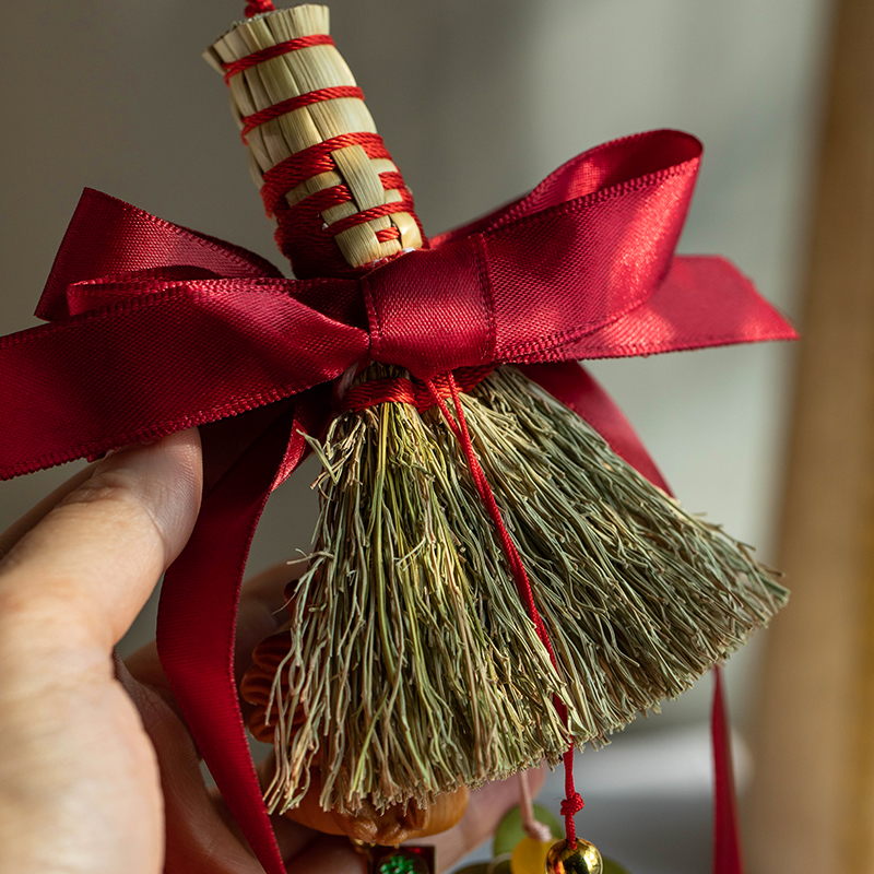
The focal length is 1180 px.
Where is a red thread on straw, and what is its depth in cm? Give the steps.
Pixel: (297, 105)
Opposite edges: (243, 123), (359, 89)
Span in pixels = √((359 - 243)² + (123 - 89)²) = 121 px
True span ≈ 2.1 cm
Distance from the camera = focal length · true span / span in pixels = 1180 · 2.1 / 121 = 20.5 cm
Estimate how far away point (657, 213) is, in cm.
21.5
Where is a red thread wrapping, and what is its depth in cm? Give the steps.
Pixel: (307, 212)
Opposite edges: (281, 249), (386, 149)
Span in pixels = √((386 - 281)² + (249 - 149)²) = 145 px
True span ≈ 2.5 cm
Distance from the camera = focal length · true span / span in pixels = 1180 · 2.5 / 145 = 20.3 cm
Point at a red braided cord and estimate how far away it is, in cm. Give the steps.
Pixel: (522, 583)
Opposite edges: (450, 374), (575, 839)
Span in pixels = √((575 - 450)² + (839 - 374)²) = 482 px
True span ≈ 7.9 cm
Distance from the camera = focal length · true span / span in pixels = 1180 · 7.9 / 482 = 19.3 cm
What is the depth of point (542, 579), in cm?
19.3
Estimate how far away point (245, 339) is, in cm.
19.1
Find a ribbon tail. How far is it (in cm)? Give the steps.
Pixel: (595, 412)
Opposite edges: (523, 364), (670, 489)
Span in pixels = √((670 - 523)² + (489 - 364)²) = 193 px
True span ≈ 3.8 cm
Distance from the camera = focal length · true span / span in pixels = 1180 · 3.8 / 193 = 23.2 cm
